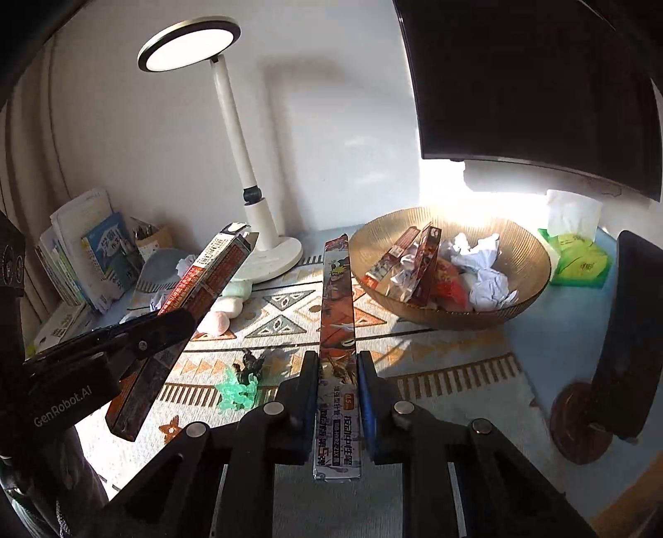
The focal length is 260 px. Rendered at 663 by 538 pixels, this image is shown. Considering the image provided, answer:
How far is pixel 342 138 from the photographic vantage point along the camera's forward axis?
1.412 feet

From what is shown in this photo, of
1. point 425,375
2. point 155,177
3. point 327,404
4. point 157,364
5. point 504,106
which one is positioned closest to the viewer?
point 327,404

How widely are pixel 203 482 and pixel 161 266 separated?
60.9cm

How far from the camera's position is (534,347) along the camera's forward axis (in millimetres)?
222

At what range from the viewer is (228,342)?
0.326 metres

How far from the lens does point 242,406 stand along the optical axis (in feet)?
0.778

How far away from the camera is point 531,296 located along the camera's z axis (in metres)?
0.209

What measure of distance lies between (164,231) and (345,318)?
0.582 metres

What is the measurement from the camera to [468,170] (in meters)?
0.443

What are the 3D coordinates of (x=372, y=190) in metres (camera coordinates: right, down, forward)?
(0.078, -0.213, 0.494)

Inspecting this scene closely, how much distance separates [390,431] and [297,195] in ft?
1.682

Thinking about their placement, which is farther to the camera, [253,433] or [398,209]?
[398,209]

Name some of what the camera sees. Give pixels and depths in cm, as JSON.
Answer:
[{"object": "ribbed amber bowl", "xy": [526, 248], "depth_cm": 27.9}]

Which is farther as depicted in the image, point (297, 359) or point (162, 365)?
point (297, 359)

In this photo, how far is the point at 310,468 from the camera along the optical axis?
18.1 centimetres

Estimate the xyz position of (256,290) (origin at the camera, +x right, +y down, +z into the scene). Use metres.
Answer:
(-0.130, -0.006, 0.417)

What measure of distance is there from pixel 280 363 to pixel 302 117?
43.9 centimetres

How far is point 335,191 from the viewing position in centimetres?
50.0
